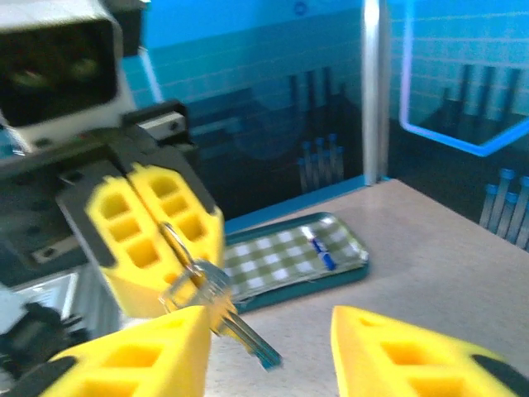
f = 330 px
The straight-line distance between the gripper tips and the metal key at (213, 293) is 3.5 centimeters.
